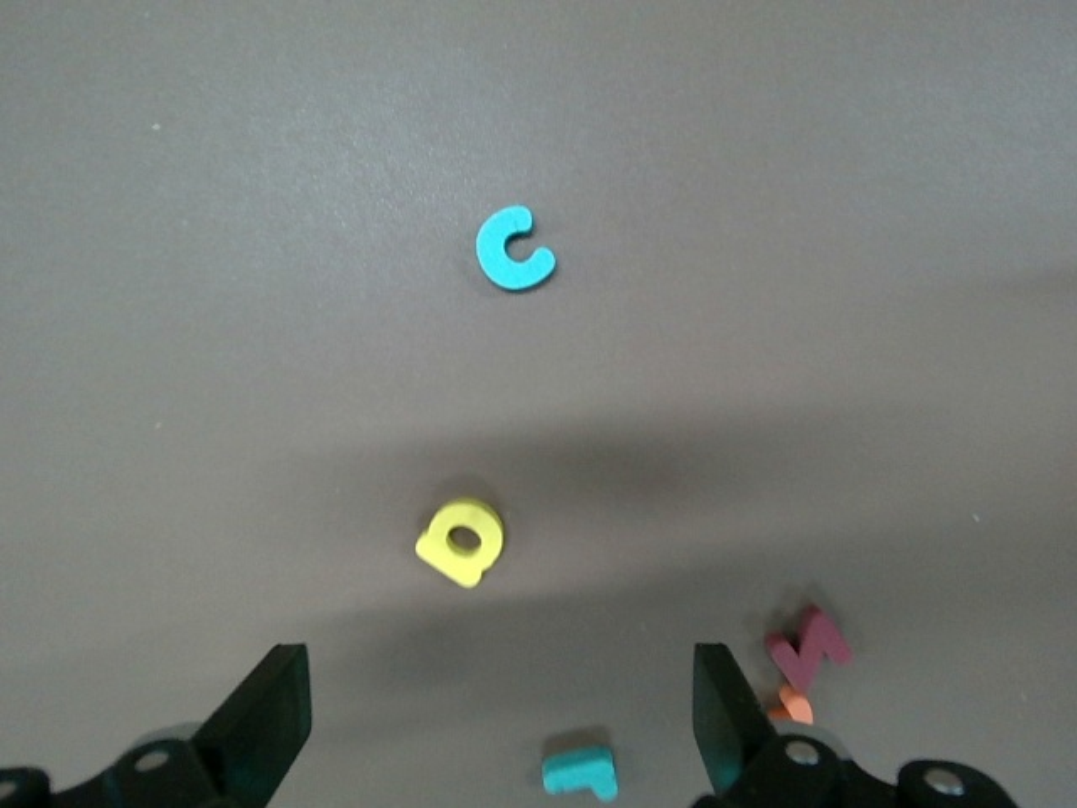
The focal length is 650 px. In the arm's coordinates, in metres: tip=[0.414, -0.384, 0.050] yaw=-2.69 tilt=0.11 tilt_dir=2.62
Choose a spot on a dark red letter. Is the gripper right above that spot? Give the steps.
Dark red letter: at (811, 645)
Going straight down, the gripper lands at: (502, 559)
Offset right in the picture ~ 0.108 m
Offset up in the picture ~ -0.034 m
Picture right, in the arm's axes = (cos(yaw), sin(yaw)) = (cos(-2.69), sin(-2.69)) = (-0.900, -0.436)
Picture up, in the arm's axes = (-sin(yaw), cos(yaw)) = (0.436, -0.900)
Move = offset right * picture right + offset up * picture up = 0.108 * (-0.900, -0.436) + (-0.034) * (0.436, -0.900) = (-0.112, -0.016) m
Target = tip + move = (0.414, -0.384) + (-0.112, -0.016) = (0.302, -0.400) m
Distance to move = sqrt((-0.112)**2 + (-0.016)**2) = 0.113 m
Lined up (within 0.02 m)? 0.113 >= 0.02, so no
